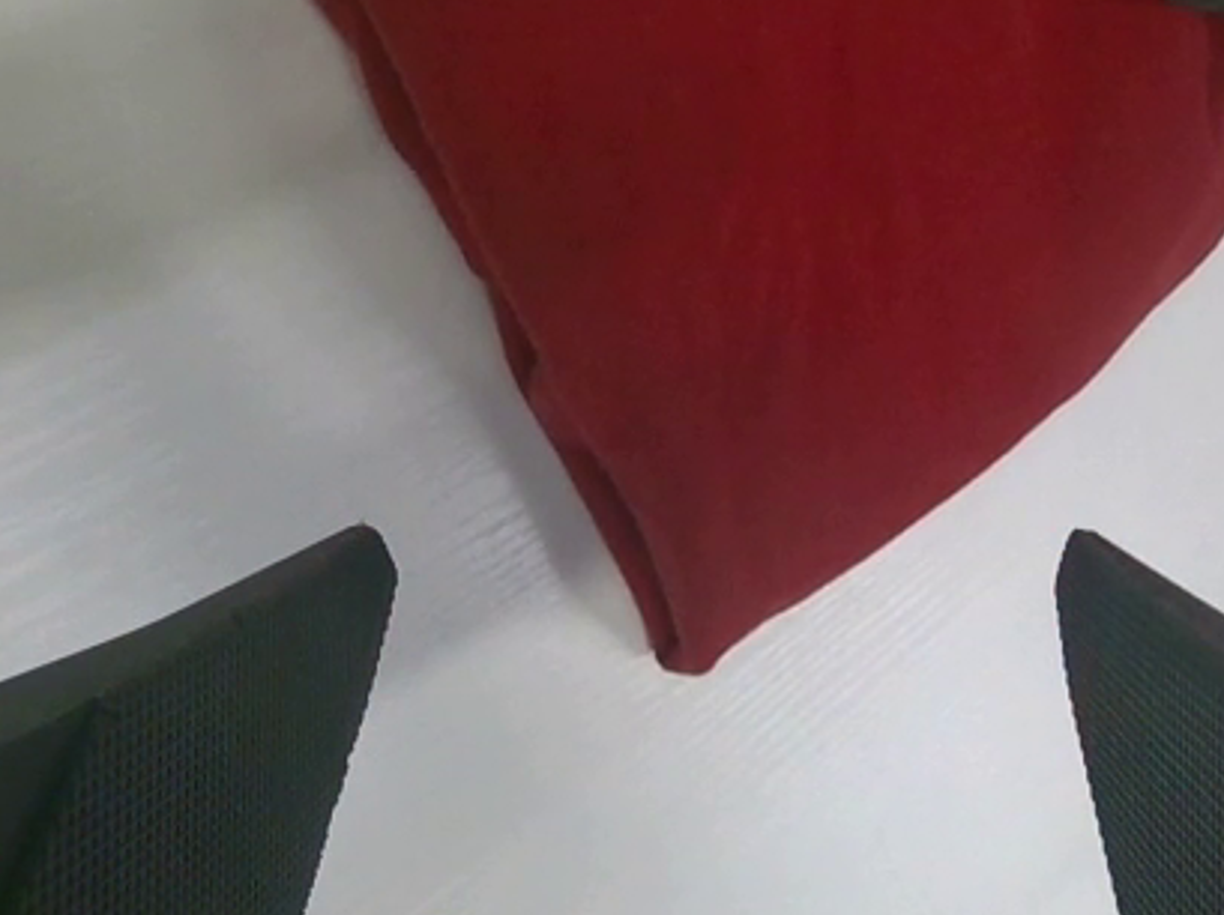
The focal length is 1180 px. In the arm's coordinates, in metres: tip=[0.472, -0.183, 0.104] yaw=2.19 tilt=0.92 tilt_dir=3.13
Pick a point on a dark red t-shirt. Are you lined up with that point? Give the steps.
Dark red t-shirt: pixel (764, 82)
Going straight down, the gripper lands at: (443, 436)
Error right in the image ≈ 0.047 m
Error up in the image ≈ 0.064 m
Image right, in the arm's axes = (cos(yaw), sin(yaw)) = (cos(2.19), sin(2.19)) = (-0.580, 0.814)
Image up, in the arm's axes = (-sin(yaw), cos(yaw)) = (-0.814, -0.580)
Move = error right × image right + error up × image up = 0.047 × (-0.580, 0.814) + 0.064 × (-0.814, -0.580) = (-0.079, 0.001) m
New position = tip + move = (0.472, -0.183) + (-0.079, 0.001) = (0.393, -0.182) m
Length of the move = √((-0.079)² + 0.001²) = 0.079 m
Lined up (within 0.02 m)? 0.079 ≥ 0.02, so no
